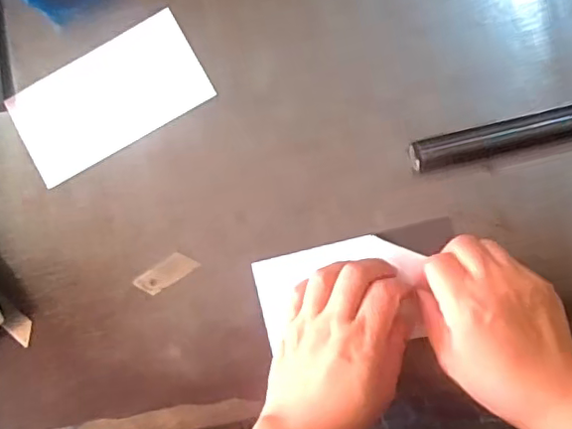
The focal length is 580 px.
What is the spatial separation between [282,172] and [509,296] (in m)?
0.184

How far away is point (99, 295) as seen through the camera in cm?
44.6

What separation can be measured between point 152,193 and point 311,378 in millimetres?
186

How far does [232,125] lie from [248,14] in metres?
0.087

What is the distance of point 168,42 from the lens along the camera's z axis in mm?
453

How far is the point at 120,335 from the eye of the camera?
1.450 feet

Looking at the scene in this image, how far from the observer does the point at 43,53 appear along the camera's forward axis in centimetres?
46.1

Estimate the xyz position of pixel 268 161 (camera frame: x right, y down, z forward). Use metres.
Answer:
(-0.014, -0.041, 0.445)

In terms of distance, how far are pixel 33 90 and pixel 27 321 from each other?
18.4cm

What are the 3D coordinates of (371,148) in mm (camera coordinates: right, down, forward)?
(65, -50, 439)

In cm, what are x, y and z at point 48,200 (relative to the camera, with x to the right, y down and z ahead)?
(-18.9, -1.1, 45.2)

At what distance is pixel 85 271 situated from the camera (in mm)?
448

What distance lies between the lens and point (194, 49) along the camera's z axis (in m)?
0.451

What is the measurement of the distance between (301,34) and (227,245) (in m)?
0.172

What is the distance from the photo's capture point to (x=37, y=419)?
1.419 feet

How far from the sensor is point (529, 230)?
1.401 ft

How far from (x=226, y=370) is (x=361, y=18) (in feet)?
0.940

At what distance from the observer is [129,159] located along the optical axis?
44.9 cm
